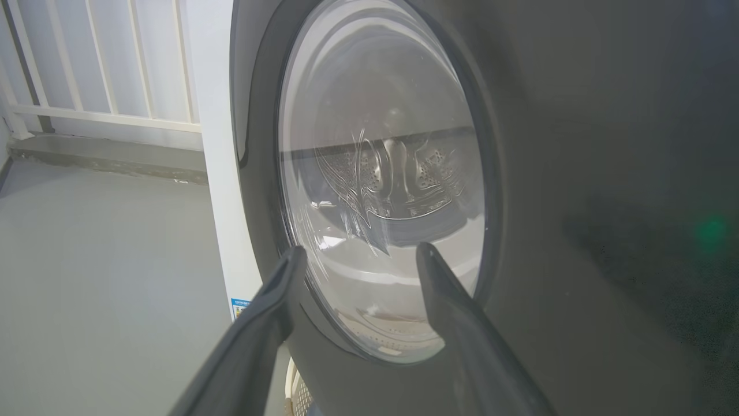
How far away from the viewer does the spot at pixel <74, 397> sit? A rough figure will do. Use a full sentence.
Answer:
The distance from the camera to the spot at pixel <74, 397> is 45 cm.
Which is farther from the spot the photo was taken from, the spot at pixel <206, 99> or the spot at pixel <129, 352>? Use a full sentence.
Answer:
Looking at the spot at pixel <206, 99> and the spot at pixel <129, 352>, the one further back is the spot at pixel <129, 352>.
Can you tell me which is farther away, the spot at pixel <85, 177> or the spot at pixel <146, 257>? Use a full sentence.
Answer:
Given the spot at pixel <85, 177> and the spot at pixel <146, 257>, the farther one from the lens is the spot at pixel <85, 177>.
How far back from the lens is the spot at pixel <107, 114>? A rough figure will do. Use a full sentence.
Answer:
The range from the camera to the spot at pixel <107, 114> is 103 cm.
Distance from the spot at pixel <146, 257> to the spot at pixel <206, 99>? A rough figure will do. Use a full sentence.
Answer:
The straight-line distance between the spot at pixel <206, 99> and the spot at pixel <146, 257> is 66 cm.
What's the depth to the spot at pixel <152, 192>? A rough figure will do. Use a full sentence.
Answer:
Measured from the camera, the spot at pixel <152, 192> is 106 cm away.
